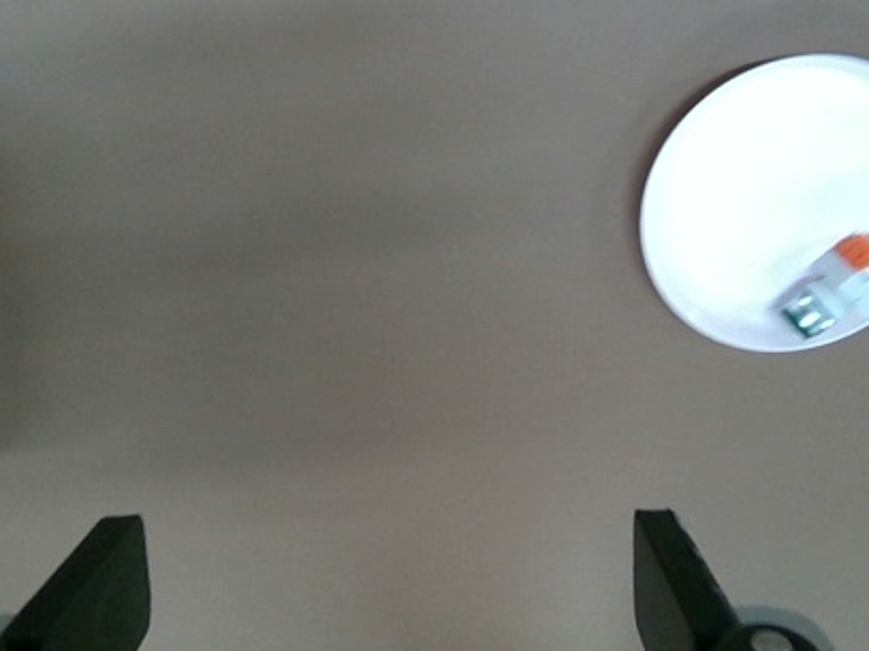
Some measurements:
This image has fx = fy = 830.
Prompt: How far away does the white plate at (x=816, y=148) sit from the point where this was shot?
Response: About 0.491 m from the camera.

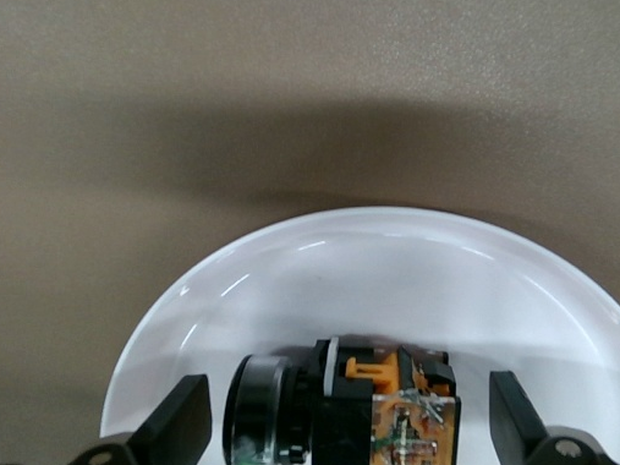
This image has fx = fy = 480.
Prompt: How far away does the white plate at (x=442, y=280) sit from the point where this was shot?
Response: About 0.148 m from the camera.

